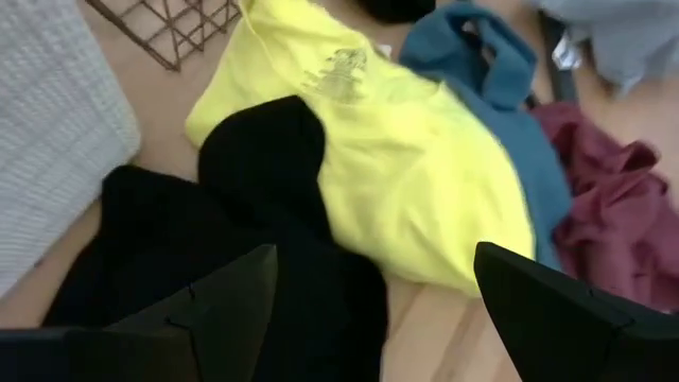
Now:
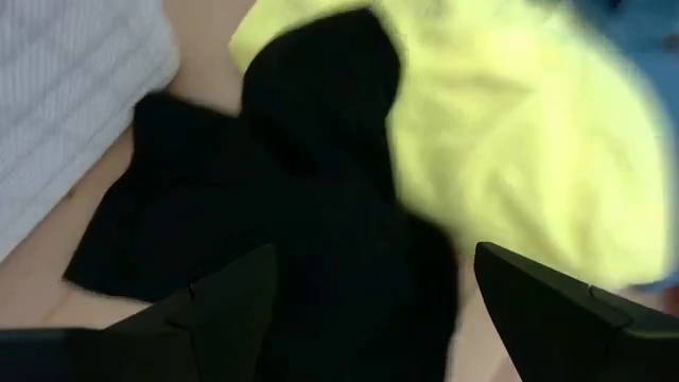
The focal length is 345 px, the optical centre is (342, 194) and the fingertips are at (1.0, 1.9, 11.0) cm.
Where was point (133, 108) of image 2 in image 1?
[102, 182]
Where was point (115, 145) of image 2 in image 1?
[83, 216]
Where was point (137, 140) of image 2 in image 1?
[104, 210]
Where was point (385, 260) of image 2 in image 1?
[325, 290]
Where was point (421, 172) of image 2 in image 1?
[348, 215]
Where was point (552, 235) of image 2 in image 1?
[451, 256]
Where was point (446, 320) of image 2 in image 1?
[378, 338]
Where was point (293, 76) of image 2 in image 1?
[241, 150]
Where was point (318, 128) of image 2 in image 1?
[263, 189]
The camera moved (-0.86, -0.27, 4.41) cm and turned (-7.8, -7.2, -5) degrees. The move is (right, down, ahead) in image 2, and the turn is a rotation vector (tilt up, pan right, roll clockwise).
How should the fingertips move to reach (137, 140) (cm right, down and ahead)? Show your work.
Same point in image 1: (104, 210)
Lens distortion: small
Without the rotation = (104, 210) rotated by (7.8, 7.2, 5) degrees = (163, 146)
Parallax in x = 163 - 137 = 26 px
Pixels from centre = 163 - 342 = -179 px
Depth = (focal length * move right - pixels from centre * move ahead) / parallax = (345 * (-0.86) - (-179) * 4.41) / 26 = (-296.7 - (-789.39)) / 26 = 492.69 / 26 = 18.9 cm
Right of the camera ≈ -11.4 cm
Down from the camera ≈ -3.0 cm
From the fingertips = (right, down, depth) - fingertips = (-11.4, -3.0, 18.9) - (1.0, 1.9, 11.0) = (-12.4, -4.9, 7.9) cm
Would the fingertips close on that exact spot? no
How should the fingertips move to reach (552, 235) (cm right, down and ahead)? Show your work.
Same point in image 1: (451, 256)
Lens distortion: small
Without the rotation = (451, 256) rotated by (7.8, 7.2, 5) degrees = (494, 222)
Parallax in x = 494 - 552 = -58 px
Pixels from centre = 494 - 342 = 152 px
Depth = (focal length * move right - pixels from centre * move ahead) / parallax = (345 * (-0.86) - 152 * 4.41) / (-58) = (-296.7 - 670.32) / (-58) = -967.02 / (-58) = 16.7 cm
Right of the camera = (x - centre x) * depth / focal length = (552 - 342) * 16.7 / 345 = 10.2 cm
Down from the camera = (y - centre y) * depth / focal length = (235 - 194) * 16.7 / 345 = 2.0 cm
From the fingertips = (right, down, depth) - fingertips = (10.2, 2.0, 16.7) - (1.0, 1.9, 11.0) = (9.2, 0.1, 5.7) cm
Would the fingertips close on that exact spot? no
